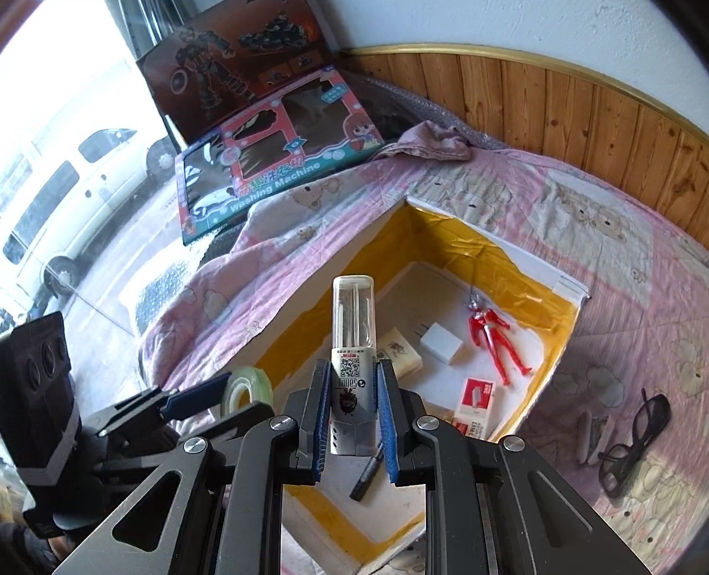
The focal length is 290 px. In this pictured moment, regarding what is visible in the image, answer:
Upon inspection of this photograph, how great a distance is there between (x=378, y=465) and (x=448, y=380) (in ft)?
0.405

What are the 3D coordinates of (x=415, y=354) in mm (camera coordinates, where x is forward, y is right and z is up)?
(302, 67, -73)

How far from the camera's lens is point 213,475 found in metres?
0.059

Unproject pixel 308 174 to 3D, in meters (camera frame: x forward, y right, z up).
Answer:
(0.524, -0.090, 0.222)

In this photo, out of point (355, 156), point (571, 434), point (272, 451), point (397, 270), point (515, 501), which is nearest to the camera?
point (515, 501)

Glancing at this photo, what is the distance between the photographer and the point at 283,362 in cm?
31.2

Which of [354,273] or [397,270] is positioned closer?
[354,273]

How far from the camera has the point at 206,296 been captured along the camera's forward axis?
447mm

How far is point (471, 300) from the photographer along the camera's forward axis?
33.8cm

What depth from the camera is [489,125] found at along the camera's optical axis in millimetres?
493

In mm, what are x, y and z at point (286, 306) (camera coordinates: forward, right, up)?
(272, -67, -19)

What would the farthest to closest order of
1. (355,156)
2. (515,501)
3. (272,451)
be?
(355,156)
(272,451)
(515,501)

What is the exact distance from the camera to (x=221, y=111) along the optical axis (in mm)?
575

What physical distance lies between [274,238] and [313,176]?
0.478ft

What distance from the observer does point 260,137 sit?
1.870 feet

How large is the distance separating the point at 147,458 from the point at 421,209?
0.319 metres

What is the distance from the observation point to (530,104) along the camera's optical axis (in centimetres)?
38.3

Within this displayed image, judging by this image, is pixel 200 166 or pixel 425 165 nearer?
pixel 425 165

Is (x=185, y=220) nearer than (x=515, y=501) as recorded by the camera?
No

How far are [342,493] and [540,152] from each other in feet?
2.213

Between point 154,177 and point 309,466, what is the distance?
493.6 centimetres

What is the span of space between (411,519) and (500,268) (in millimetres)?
280

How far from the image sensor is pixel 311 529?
0.163 metres
